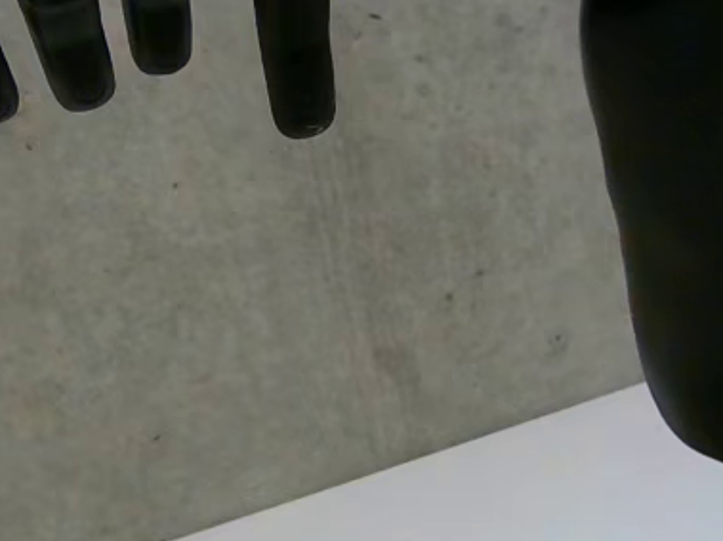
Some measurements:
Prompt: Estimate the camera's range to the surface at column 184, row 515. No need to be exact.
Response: 68 cm

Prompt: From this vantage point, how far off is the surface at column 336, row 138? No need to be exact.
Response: 69 cm

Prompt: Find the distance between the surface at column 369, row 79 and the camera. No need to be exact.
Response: 70 cm

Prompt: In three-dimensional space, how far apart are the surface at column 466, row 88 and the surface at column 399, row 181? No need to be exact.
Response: 11 cm

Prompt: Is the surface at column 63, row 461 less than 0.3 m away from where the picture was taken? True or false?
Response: False

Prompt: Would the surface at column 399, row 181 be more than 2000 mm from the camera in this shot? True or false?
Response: False

